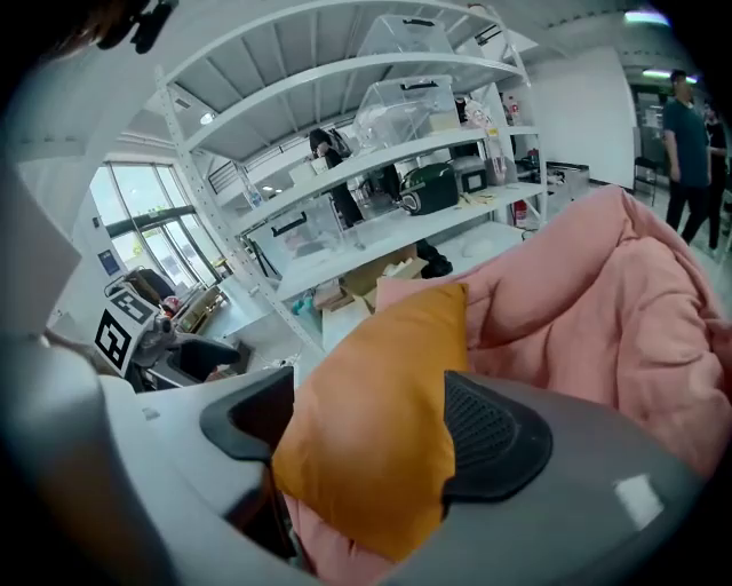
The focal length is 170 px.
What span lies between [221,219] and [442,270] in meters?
1.25

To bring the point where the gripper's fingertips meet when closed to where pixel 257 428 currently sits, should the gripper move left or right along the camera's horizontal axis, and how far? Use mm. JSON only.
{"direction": "left", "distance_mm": 36}

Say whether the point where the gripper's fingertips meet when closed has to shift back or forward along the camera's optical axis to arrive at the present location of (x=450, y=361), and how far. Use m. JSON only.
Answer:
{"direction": "forward", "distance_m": 0.129}

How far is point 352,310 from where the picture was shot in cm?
124.0

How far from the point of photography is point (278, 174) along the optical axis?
14.268 feet

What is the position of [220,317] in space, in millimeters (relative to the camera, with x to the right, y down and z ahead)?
(-2141, 473, 2061)

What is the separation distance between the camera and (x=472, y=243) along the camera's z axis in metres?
1.27

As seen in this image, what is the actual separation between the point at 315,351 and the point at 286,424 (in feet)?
3.39

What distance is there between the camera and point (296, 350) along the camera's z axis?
1376 millimetres

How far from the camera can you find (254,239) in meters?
0.70

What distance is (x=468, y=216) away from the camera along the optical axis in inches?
32.29

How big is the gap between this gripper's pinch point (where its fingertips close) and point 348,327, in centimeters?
104.3

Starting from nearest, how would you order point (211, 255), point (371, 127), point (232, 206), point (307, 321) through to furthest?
point (371, 127)
point (307, 321)
point (211, 255)
point (232, 206)

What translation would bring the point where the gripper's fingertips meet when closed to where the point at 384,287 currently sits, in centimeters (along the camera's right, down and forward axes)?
(7.5, -4.4, 53.2)

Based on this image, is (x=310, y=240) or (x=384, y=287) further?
(x=310, y=240)

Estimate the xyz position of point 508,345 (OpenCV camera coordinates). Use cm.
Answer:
(29.7, 12.5, 29.2)

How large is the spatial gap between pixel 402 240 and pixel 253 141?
102.6cm

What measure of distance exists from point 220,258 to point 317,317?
5.32m

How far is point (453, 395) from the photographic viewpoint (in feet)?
0.23

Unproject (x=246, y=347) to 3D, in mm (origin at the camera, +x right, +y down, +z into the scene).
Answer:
(-1263, 653, 1546)

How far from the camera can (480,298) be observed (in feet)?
1.20

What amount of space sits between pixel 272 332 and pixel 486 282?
178.0cm

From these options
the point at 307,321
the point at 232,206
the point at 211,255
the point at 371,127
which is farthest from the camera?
the point at 232,206

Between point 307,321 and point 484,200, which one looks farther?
point 307,321

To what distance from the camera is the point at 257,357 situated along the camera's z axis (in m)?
1.46

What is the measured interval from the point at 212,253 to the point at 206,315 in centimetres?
319.8

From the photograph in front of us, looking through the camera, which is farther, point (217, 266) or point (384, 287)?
point (217, 266)
